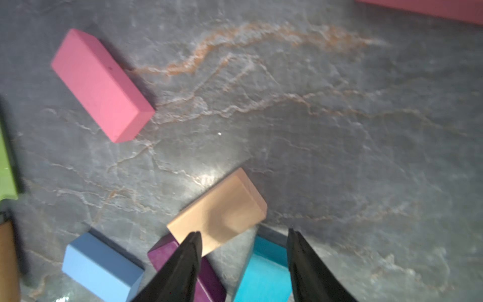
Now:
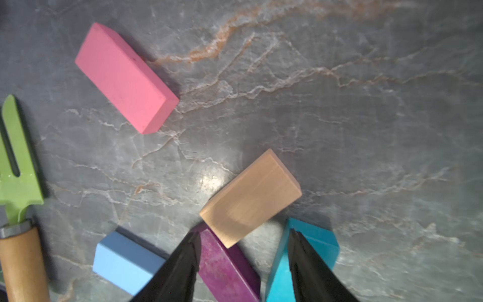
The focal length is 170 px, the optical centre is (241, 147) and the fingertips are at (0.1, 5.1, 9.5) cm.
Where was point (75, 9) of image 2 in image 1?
[56, 10]
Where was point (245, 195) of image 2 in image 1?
[215, 210]
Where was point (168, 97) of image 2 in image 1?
[141, 109]
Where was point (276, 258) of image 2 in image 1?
[242, 273]
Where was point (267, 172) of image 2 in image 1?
[236, 190]
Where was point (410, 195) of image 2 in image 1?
[372, 226]
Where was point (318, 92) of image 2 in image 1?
[289, 118]
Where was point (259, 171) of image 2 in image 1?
[229, 189]
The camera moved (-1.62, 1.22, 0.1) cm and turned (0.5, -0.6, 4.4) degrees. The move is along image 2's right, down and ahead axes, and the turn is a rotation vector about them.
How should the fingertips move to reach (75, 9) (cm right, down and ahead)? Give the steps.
In image 1: (56, 10)
Lens distortion: small
With the camera's turn undone = (56, 10) rotated by (-0.5, 0.6, -4.4) degrees = (51, 28)
Disparity in x = 51 − 75 = -24 px
Pixels from centre = 51 − 241 = -190 px
Depth = (focal length × move right − pixels from centre × move ahead) / disparity = (170 × (-1.62) − (-190) × 0.1) / (-24) = (-275.4 − (-19)) / (-24) = -256.4 / (-24) = 10.7 cm
Right of the camera ≈ -10.6 cm
Down from the camera ≈ -8.1 cm
Offset = (right, down, depth) − fingertips = (-10.6, -8.1, 10.7) − (0.1, 5.1, 9.5) = (-10.7, -13.2, 1.2) cm
Between the fingers? no
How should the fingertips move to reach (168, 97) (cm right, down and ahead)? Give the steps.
In image 1: (141, 109)
Lens distortion: small
With the camera's turn undone = (141, 109) rotated by (-0.5, 0.6, -4.4) degrees = (141, 118)
Disparity in x = 141 − 168 = -27 px
Pixels from centre = 141 − 241 = -100 px
Depth = (focal length × move right − pixels from centre × move ahead) / disparity = (170 × (-1.62) − (-100) × 0.1) / (-27) = (-275.4 − (-10)) / (-27) = -265.4 / (-27) = 9.8 cm
Right of the camera ≈ -4.3 cm
Down from the camera ≈ -2.7 cm
Offset = (right, down, depth) − fingertips = (-4.3, -2.7, 9.8) − (0.1, 5.1, 9.5) = (-4.4, -7.8, 0.3) cm
Between the fingers? no
